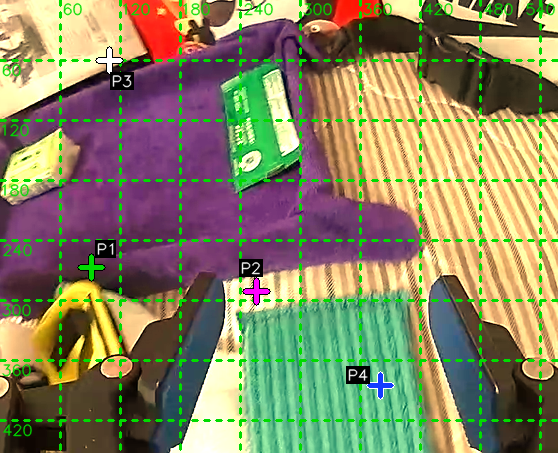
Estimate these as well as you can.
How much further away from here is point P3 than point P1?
Depth difference is 11.5 cm.
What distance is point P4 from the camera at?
Looks like 19.5 cm.
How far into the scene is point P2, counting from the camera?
Somewhere near 26.3 cm.
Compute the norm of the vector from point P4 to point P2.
Best guess: 9.8 cm.
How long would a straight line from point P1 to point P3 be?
It's about 22.3 cm.
